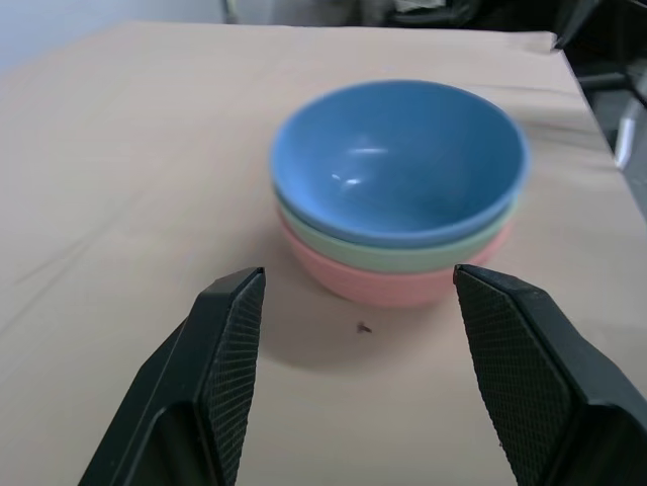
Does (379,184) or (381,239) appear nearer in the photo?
(381,239)

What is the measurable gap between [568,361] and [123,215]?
1.111ft

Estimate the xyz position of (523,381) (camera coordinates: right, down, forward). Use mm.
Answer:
(35, 24, 69)

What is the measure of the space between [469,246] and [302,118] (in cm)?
13.3

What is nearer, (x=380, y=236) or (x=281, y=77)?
(x=380, y=236)

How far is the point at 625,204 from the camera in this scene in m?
0.294

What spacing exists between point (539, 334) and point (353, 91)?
0.771 ft

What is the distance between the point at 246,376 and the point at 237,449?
0.013 metres

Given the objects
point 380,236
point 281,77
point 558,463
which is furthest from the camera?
point 281,77

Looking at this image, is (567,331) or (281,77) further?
(281,77)

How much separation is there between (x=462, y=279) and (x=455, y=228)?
8.9 cm

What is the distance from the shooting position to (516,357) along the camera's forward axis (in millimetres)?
72

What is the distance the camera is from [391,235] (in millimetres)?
182

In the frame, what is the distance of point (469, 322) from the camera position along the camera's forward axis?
0.096 metres

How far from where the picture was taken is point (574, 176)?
0.324 m

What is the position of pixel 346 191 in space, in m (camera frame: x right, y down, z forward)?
(0.016, -0.037, 0.280)

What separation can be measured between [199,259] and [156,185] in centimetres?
12.0

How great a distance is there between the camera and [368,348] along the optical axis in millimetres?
211

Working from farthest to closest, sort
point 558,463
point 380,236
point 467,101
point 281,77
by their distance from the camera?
point 281,77, point 467,101, point 380,236, point 558,463

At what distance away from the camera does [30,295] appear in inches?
10.71

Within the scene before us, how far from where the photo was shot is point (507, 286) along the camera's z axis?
8.1 cm

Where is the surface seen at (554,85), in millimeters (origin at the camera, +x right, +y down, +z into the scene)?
(264, -182, 451)

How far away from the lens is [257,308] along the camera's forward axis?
9.4 cm
